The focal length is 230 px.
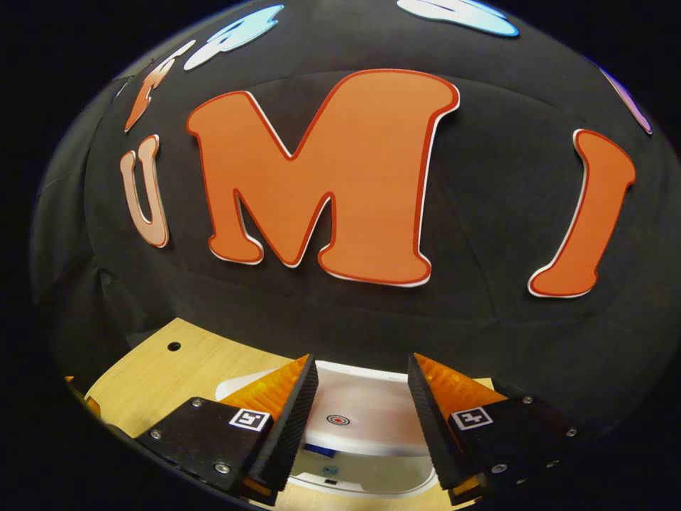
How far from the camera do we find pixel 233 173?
0.819 ft

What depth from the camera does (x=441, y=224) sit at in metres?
0.227

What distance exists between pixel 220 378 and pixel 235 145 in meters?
0.608

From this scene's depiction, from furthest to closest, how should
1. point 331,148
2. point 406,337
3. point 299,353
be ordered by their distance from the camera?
point 299,353 > point 406,337 > point 331,148

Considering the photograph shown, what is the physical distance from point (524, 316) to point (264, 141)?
1.508 ft

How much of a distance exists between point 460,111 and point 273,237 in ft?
0.901

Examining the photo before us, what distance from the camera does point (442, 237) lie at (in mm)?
235

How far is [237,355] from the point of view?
56.0 cm

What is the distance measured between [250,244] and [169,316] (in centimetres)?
67.4

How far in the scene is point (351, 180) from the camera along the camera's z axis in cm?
22.0

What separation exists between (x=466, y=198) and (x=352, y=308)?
23.6cm

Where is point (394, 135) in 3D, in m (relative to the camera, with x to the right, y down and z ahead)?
(0.049, -0.131, 0.185)

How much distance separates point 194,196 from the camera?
29.5 cm

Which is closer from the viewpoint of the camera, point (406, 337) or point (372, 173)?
point (372, 173)

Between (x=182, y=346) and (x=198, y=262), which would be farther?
(x=182, y=346)

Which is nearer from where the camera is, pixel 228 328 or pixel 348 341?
pixel 348 341

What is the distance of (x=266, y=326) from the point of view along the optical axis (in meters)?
0.453

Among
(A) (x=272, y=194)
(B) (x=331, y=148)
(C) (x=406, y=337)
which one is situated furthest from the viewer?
(C) (x=406, y=337)

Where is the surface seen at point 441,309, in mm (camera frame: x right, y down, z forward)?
(143, 88, 294)

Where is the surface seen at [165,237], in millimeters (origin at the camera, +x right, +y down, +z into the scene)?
(-372, -46, 375)

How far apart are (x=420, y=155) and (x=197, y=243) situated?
1.256 feet

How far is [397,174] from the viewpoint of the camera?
0.205m

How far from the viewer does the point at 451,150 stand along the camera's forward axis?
182 millimetres
